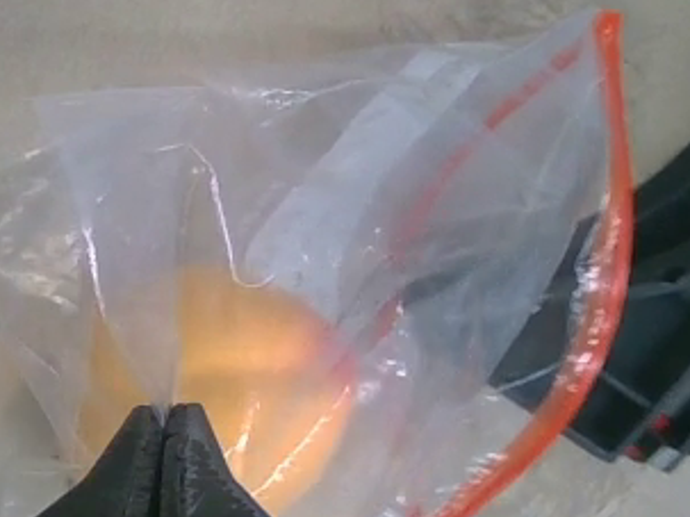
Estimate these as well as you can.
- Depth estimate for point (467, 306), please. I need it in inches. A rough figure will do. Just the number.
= 11
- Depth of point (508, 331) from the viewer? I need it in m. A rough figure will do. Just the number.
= 0.29
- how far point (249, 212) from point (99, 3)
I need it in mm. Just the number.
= 79
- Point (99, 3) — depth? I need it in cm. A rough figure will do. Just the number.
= 25
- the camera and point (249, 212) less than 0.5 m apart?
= yes
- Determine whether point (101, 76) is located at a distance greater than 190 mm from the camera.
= yes
